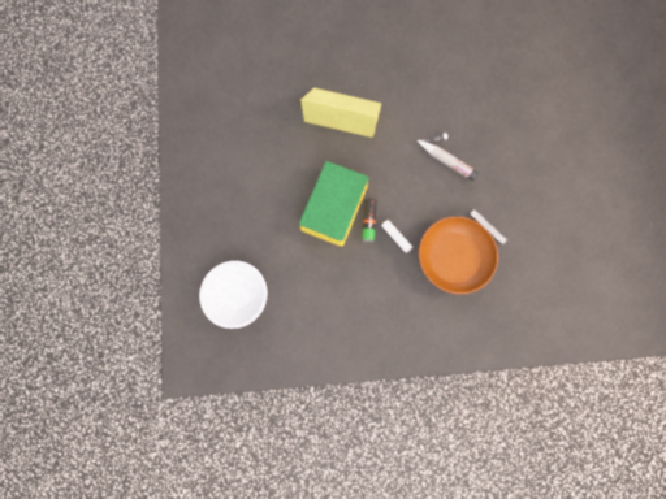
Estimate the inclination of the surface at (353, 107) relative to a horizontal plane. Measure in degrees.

46

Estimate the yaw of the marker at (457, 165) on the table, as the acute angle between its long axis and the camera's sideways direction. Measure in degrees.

35

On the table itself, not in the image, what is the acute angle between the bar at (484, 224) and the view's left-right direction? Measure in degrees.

46

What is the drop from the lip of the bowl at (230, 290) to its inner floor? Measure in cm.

2.9

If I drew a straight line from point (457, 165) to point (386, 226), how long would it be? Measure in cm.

15.0

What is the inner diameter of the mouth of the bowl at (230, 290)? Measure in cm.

9.0

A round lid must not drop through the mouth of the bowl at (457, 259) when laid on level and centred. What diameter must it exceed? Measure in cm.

11.1

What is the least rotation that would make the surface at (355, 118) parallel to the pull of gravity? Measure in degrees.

2

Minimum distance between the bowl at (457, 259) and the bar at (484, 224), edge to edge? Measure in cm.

1.7

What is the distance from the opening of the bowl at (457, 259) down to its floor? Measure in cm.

2.3

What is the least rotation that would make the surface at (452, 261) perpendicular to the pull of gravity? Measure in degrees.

0

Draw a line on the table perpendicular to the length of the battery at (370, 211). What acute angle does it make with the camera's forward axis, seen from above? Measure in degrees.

85

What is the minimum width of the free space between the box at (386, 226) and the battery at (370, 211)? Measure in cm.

0.8

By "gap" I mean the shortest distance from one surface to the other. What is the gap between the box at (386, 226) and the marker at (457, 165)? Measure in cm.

13.1

